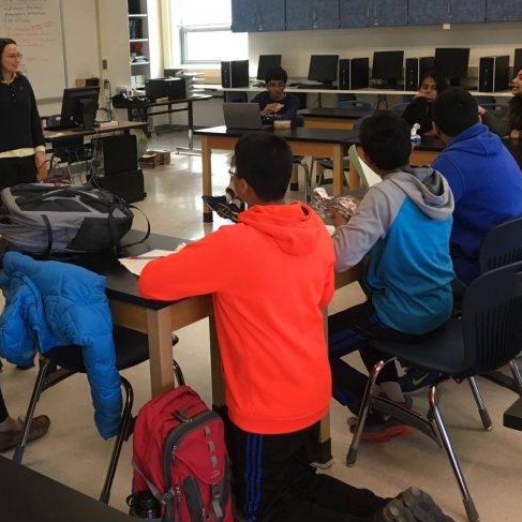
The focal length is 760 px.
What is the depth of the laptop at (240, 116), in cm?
609.8
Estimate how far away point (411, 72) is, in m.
8.852
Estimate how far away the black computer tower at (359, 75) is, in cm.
923.4
